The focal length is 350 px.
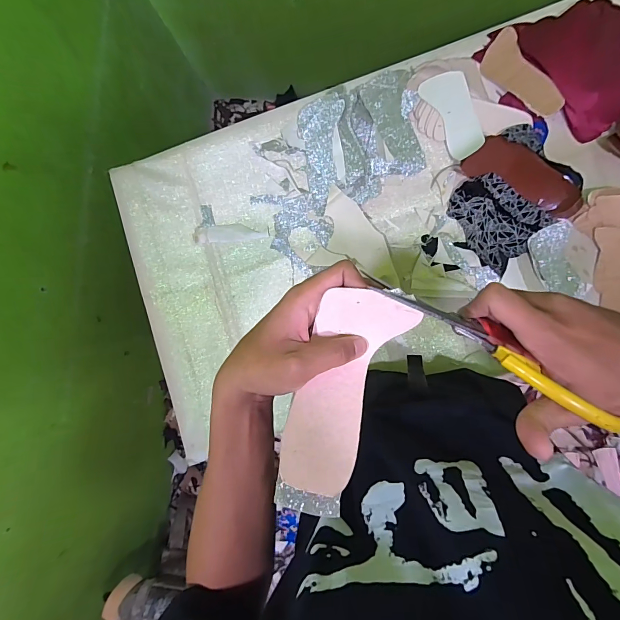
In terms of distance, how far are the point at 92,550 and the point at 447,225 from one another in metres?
1.249

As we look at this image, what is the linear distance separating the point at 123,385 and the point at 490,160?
3.699 feet

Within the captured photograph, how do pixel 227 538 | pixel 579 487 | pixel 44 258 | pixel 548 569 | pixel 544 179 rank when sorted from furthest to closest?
pixel 44 258, pixel 544 179, pixel 227 538, pixel 579 487, pixel 548 569

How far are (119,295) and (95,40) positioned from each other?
2.085 ft

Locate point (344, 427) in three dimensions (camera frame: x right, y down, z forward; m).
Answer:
(0.024, 0.081, 0.244)

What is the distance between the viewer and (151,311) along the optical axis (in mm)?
710

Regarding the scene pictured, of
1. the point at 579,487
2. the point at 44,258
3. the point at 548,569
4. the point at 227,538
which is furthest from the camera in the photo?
the point at 44,258

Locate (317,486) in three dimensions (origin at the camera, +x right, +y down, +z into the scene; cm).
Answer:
(0.5, 11.0, 22.1)

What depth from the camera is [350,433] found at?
9.57 inches

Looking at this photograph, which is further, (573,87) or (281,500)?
(573,87)

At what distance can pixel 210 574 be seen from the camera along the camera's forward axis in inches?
12.26

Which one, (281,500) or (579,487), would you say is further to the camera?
(579,487)

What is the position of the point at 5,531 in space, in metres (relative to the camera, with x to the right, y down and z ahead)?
(-0.641, 0.468, 0.747)

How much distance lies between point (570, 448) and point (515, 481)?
133.8 centimetres

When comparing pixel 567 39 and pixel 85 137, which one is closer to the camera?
pixel 567 39

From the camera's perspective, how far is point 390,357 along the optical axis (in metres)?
0.663

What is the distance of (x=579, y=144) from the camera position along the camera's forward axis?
622mm

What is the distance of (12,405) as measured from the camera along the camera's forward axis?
29.16 inches

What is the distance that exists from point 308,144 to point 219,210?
0.704 ft

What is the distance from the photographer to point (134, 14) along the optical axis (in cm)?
97.5

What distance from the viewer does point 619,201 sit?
58.6 cm

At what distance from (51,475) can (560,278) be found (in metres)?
1.190

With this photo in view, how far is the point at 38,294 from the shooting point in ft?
2.545
